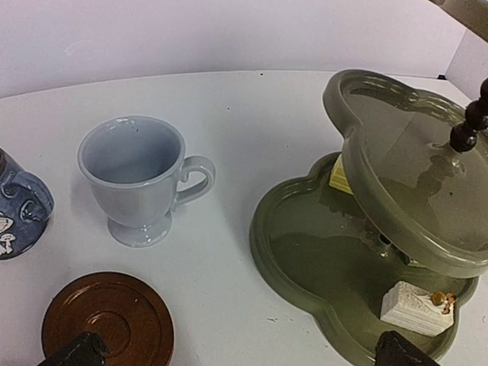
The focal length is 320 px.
### If the gripper moved sideways into the pale blue cup at (133,161), which side of the gripper, right or left, would trail behind the contact, as the camera sees it?
Right.

### Someone behind the camera is looking at the pale blue cup at (133,161). Which way should they turn their head to see the dark blue cup at (6,203), left or right?
Left.

### To slide the dark blue cup at (6,203) to the nearest side edge of the photo, which way should it move, left or right?
Left.

